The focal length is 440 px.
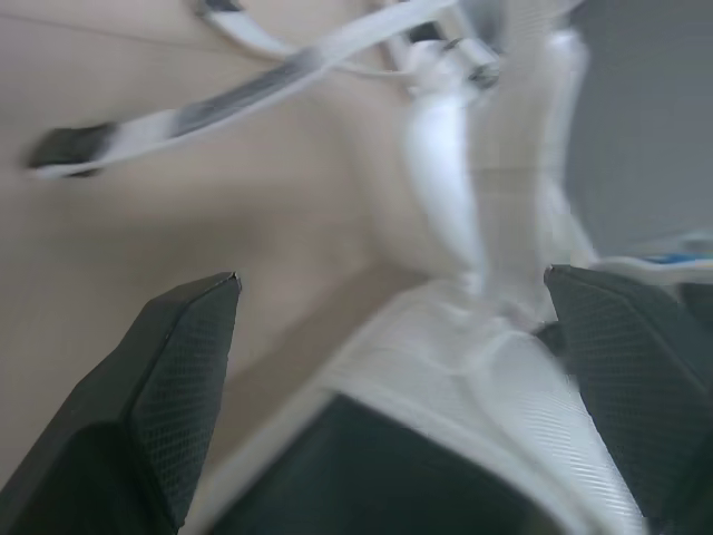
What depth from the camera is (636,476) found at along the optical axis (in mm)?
69

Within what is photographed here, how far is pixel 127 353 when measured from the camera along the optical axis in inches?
2.52

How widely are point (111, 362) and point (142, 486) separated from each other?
1.8cm

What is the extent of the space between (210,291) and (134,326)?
1.7 cm

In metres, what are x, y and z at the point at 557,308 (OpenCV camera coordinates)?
(0.044, 0.010, 0.099)

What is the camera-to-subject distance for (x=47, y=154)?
0.432ft

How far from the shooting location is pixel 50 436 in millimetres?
55

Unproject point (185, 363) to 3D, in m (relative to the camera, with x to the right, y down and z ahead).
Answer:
(-0.028, 0.016, 0.070)

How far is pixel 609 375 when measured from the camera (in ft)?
0.25

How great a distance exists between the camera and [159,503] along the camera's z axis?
6.2 cm

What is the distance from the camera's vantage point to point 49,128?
0.449 feet

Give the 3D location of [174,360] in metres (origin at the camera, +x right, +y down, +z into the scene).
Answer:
(-0.028, 0.015, 0.067)

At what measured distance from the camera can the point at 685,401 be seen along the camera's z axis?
2.32 inches

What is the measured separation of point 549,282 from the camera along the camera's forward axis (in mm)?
102
